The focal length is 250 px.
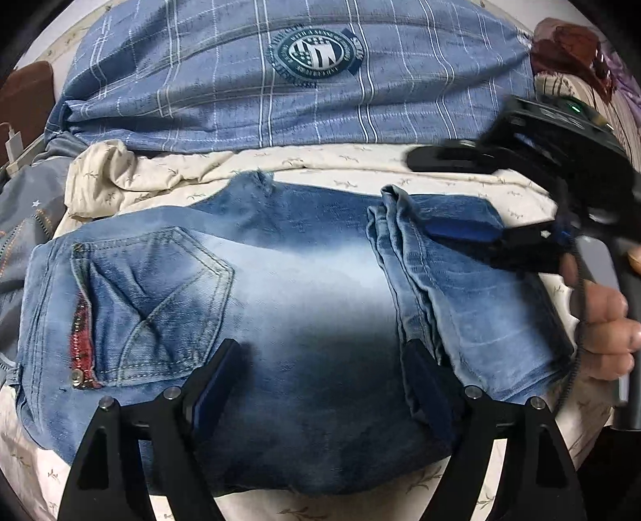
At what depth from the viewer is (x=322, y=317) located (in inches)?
5.37

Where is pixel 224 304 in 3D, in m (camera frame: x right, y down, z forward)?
(-0.055, 0.024, 0.133)

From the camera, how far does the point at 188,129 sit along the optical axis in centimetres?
31.3

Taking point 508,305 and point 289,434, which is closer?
point 289,434

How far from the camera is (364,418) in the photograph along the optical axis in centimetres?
10.3

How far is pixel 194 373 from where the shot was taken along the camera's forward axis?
0.264ft

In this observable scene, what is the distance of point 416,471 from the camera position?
8.6cm

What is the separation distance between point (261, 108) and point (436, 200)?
29.4 cm

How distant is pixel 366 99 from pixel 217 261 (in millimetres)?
342

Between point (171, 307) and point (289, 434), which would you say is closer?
point (289, 434)

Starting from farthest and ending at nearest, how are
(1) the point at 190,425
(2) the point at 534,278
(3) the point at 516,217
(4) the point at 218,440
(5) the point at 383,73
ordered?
(5) the point at 383,73 > (3) the point at 516,217 > (2) the point at 534,278 > (4) the point at 218,440 > (1) the point at 190,425

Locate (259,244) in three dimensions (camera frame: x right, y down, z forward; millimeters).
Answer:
(-43, -12, 175)

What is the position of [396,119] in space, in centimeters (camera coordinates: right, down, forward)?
(12.6, -23.6, 35.5)

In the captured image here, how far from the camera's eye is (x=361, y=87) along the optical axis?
1.054 feet

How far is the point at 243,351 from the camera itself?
0.398 ft

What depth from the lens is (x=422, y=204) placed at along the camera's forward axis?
191mm

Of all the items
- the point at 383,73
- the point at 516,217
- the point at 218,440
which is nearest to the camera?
the point at 218,440

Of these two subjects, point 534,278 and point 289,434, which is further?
point 534,278

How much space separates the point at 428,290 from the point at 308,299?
0.245 ft

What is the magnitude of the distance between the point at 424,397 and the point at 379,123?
1.277ft

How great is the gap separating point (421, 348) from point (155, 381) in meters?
0.130

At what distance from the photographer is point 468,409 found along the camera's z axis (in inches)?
2.38

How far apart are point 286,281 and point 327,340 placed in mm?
42
